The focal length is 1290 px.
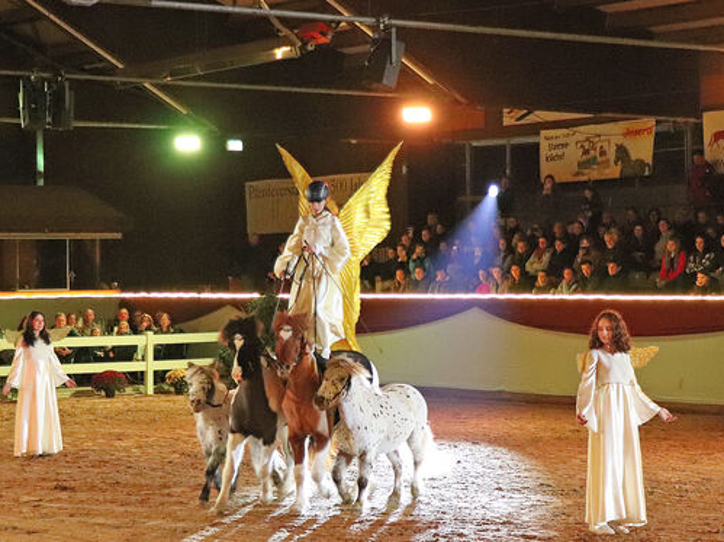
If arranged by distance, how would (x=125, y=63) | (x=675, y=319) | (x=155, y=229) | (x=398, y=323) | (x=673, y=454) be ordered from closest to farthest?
1. (x=673, y=454)
2. (x=675, y=319)
3. (x=398, y=323)
4. (x=125, y=63)
5. (x=155, y=229)

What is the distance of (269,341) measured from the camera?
12.8m

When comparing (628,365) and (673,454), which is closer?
(628,365)

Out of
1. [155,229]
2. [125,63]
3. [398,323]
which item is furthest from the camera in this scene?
[155,229]

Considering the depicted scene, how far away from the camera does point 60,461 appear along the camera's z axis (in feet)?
44.1

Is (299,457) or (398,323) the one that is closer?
(299,457)

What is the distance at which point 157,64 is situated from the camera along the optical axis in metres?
21.8

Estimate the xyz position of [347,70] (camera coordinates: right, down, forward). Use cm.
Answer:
(-23, -319, 2042)

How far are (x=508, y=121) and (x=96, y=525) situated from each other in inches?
648

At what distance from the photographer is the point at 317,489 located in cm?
1128

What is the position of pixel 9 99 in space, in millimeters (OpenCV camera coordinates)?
(-7956, -3880, 29047)

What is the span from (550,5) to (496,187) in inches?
248

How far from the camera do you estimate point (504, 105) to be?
2065 cm

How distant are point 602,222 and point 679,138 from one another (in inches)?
122

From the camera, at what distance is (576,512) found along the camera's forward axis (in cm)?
1020

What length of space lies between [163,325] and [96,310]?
2.57m

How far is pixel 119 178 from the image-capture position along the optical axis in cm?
2988

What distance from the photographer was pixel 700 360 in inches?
676

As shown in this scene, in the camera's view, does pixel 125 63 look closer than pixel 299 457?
No

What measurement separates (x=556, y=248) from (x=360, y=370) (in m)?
10.1

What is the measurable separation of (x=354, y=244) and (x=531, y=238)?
9.41 meters

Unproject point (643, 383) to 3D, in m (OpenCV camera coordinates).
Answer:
(3.87, 1.55, 17.67)

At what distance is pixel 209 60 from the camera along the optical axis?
21.3 metres
